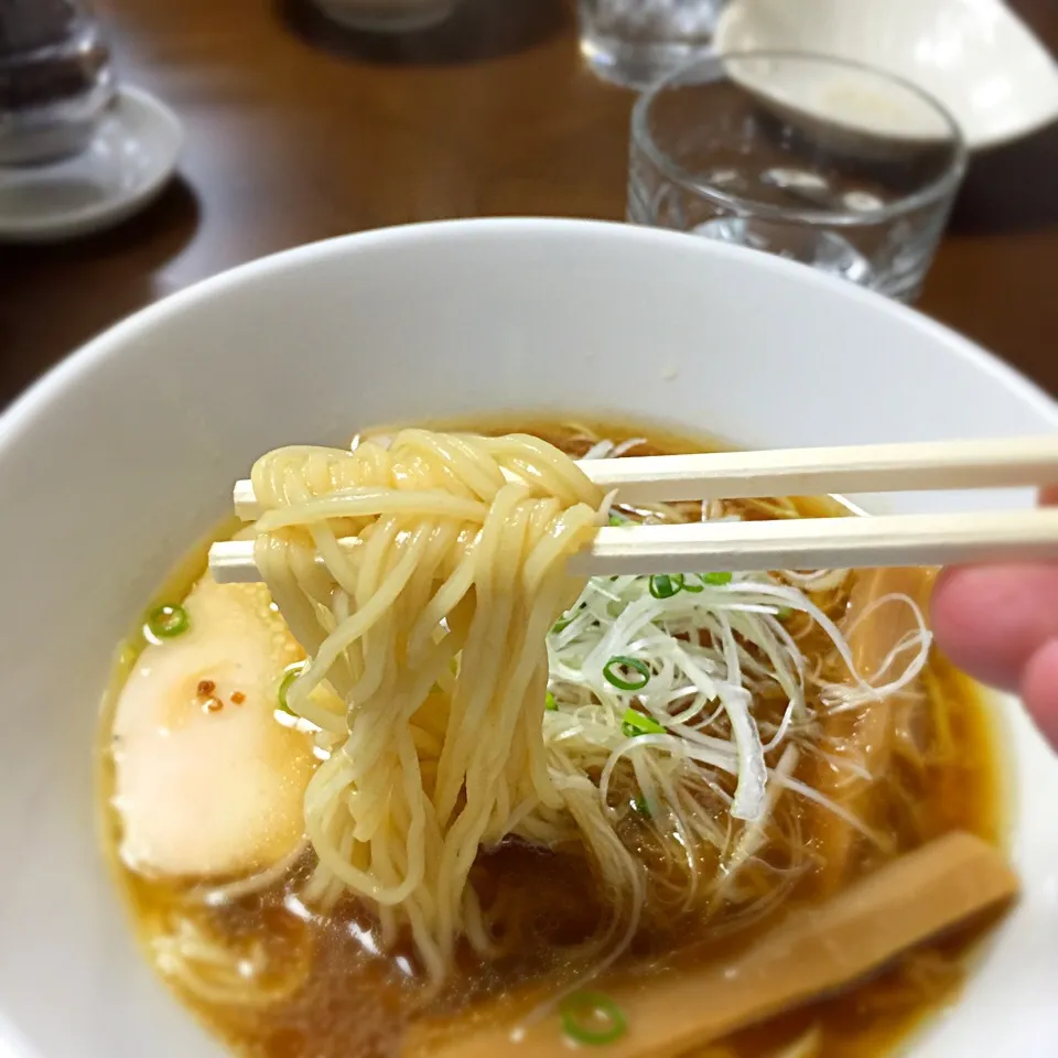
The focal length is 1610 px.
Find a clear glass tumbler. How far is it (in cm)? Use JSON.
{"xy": [800, 164], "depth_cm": 38.5}
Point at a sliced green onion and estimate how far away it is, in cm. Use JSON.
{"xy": [592, 1018], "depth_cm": 24.2}
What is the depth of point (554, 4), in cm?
46.1
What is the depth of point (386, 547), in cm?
20.8
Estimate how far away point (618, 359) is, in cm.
30.7
